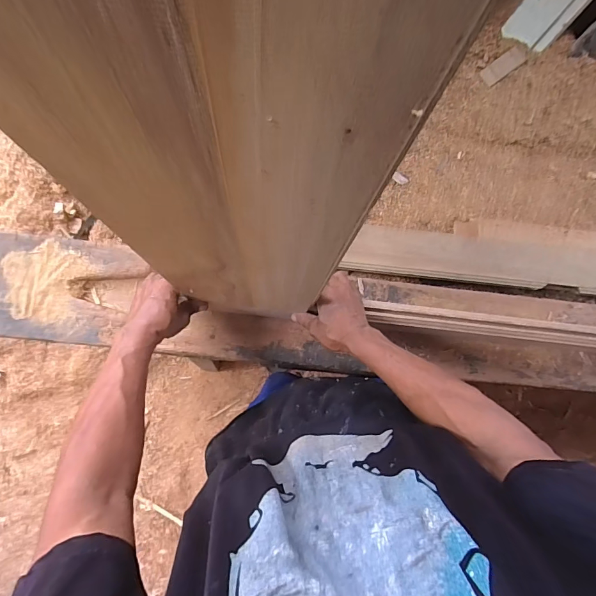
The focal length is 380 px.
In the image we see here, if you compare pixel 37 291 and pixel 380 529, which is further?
pixel 37 291

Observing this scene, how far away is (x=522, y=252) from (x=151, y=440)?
121.8 centimetres

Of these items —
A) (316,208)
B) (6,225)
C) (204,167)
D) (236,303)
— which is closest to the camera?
(204,167)

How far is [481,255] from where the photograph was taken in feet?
2.825

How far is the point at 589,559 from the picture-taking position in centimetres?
21.4

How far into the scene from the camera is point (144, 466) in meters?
1.259

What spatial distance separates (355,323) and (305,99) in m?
0.427

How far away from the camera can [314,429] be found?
16.04 inches

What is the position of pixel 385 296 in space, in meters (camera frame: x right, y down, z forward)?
(0.171, -0.003, 0.741)

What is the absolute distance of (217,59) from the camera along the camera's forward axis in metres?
0.131

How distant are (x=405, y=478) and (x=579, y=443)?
1.510 m

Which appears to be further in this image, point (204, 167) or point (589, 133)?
point (589, 133)

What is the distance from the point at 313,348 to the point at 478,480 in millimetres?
420

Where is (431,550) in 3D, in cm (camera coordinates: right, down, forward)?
(8.3, 15.6, 23.6)

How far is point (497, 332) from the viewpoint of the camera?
64.2 cm

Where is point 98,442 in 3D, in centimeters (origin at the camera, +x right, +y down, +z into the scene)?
(-20.1, 14.6, 38.3)

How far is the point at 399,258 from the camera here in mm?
827

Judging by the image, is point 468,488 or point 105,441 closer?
point 468,488

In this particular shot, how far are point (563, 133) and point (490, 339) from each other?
58.8 centimetres

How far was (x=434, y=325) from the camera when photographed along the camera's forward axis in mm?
631

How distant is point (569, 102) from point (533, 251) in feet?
1.357

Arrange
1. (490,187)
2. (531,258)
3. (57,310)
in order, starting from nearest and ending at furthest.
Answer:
(57,310)
(531,258)
(490,187)

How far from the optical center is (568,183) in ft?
3.130
